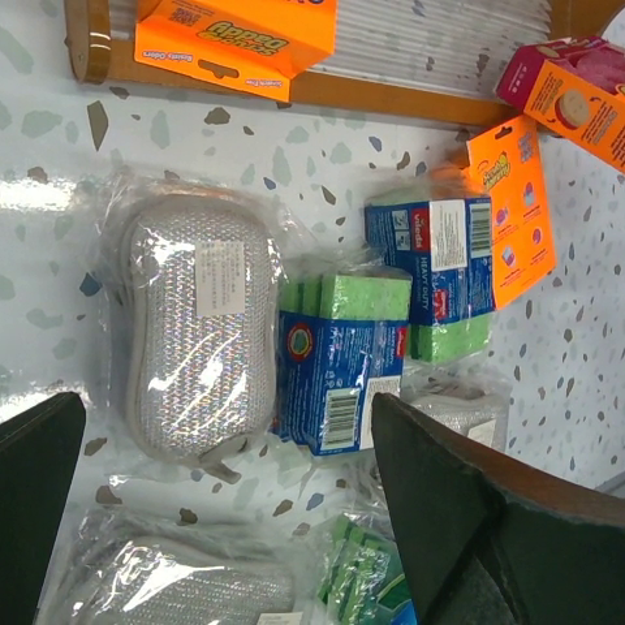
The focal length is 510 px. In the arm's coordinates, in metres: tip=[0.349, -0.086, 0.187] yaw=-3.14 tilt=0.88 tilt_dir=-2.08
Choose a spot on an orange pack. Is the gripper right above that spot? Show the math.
Orange pack: pixel (249, 46)
Spot straight below the gripper: (82, 331)
Offset right in the picture ≈ 0.083 m
Offset up in the picture ≈ 0.162 m
Picture right, in the arm's axes = (cos(yaw), sin(yaw)) = (cos(-3.14), sin(-3.14)) = (-1.000, -0.002)
Picture up, in the arm's axes = (-sin(yaw), cos(yaw)) = (0.002, -1.000)
Move = offset right × picture right + offset up × picture up = 0.083 × (-1.000, -0.002) + 0.162 × (0.002, -1.000) = (-0.083, -0.162) m
Goal = tip + move = (0.349, -0.086) + (-0.083, -0.162) = (0.266, -0.248) m
Length of the move = √((-0.083)² + (-0.162)²) = 0.182 m
Lined up (within 0.02 m)? 0.182 ≥ 0.02, so no
